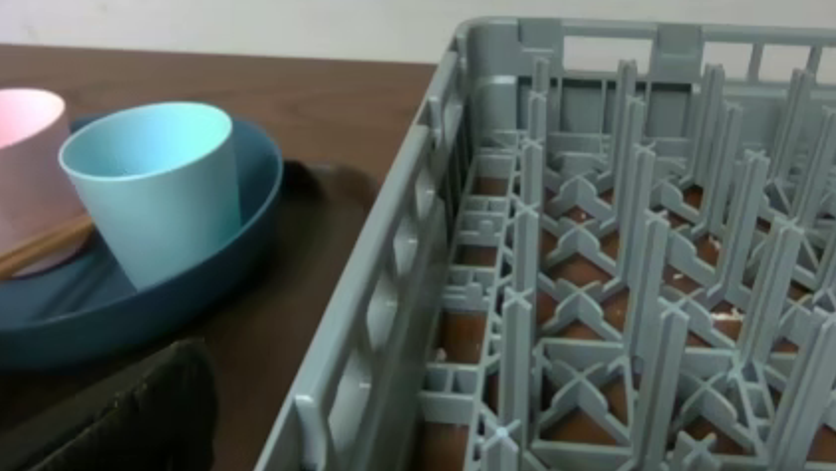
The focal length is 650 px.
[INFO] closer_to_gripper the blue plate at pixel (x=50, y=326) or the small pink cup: The blue plate.
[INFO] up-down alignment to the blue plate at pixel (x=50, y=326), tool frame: Down 4.0 inches.
